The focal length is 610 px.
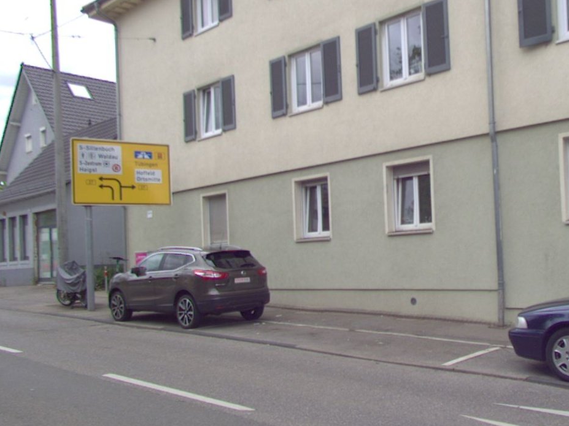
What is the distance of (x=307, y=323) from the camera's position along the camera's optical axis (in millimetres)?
11895

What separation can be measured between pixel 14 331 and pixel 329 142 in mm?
7409

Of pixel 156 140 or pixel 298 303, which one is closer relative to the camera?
pixel 298 303

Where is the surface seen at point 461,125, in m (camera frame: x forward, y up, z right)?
(11.21, 1.60, 3.33)

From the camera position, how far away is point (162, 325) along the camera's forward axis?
12.8 m

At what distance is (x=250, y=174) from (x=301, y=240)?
2449mm

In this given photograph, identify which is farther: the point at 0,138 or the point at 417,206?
the point at 0,138

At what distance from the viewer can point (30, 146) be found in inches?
1521

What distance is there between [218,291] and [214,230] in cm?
562

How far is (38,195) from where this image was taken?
84.2ft

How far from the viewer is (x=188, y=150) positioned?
18.1m

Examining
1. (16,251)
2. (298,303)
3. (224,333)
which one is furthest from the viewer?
(16,251)

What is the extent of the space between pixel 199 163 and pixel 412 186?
21.8ft

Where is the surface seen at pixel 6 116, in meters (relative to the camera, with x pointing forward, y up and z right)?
(39.43, 5.49, -16.24)

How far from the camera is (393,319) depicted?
38.2 ft

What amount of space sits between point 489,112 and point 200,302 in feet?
21.1

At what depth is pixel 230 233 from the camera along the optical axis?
54.6 ft

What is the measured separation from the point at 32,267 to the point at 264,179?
1516 cm

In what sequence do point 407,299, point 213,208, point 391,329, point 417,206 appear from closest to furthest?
point 391,329 → point 407,299 → point 417,206 → point 213,208

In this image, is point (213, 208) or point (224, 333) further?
point (213, 208)

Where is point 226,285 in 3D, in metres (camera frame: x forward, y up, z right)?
(12.23, -1.40, -1.11)

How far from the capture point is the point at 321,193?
47.5ft

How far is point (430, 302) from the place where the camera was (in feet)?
38.6
